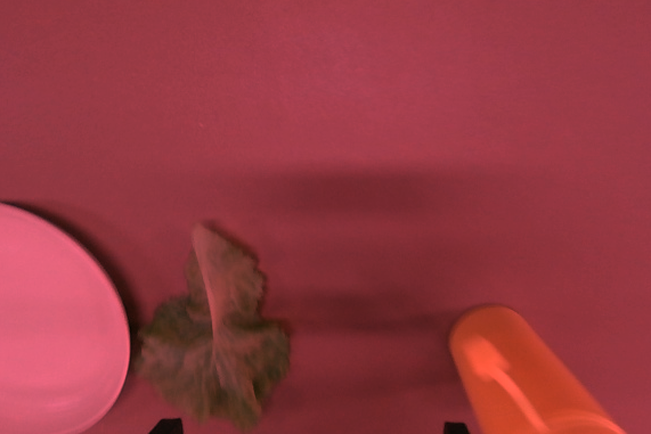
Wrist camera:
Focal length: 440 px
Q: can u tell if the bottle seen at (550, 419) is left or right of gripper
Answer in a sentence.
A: To line up with the bottle seen at (550, 419), the gripper must shift right.
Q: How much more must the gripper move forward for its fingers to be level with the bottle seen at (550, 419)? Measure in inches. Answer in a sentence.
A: Along the gripper's pointing direction, the bottle seen at (550, 419) lies ahead of the fingertips by 1.8 inches.
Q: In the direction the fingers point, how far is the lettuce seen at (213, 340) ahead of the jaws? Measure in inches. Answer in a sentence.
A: Measured along the approach axis, the fingertips are short of the lettuce seen at (213, 340) by 6.8 inches.
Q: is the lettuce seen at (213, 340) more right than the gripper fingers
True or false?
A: False
